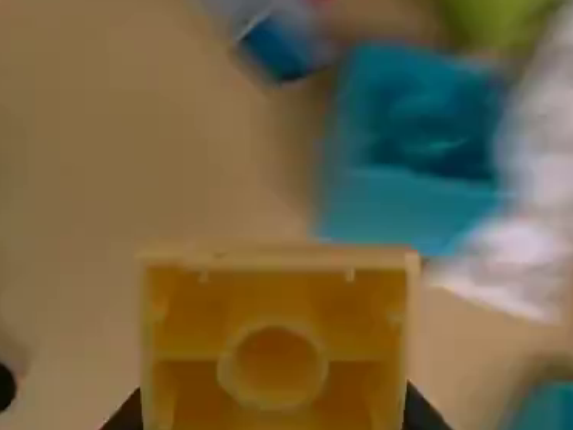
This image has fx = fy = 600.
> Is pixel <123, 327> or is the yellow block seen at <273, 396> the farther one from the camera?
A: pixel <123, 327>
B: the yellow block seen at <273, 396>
A: pixel <123, 327>
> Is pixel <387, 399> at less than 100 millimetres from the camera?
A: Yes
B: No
A: Yes
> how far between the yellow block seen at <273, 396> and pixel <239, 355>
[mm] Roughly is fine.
7 millimetres
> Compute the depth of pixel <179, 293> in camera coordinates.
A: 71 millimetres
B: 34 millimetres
A: 71 millimetres
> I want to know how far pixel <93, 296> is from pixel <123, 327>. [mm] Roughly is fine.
10 millimetres
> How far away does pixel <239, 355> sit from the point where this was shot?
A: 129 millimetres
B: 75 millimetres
B: 75 millimetres
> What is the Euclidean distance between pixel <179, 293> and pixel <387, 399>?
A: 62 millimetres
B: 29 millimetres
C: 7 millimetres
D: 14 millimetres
B: 29 millimetres
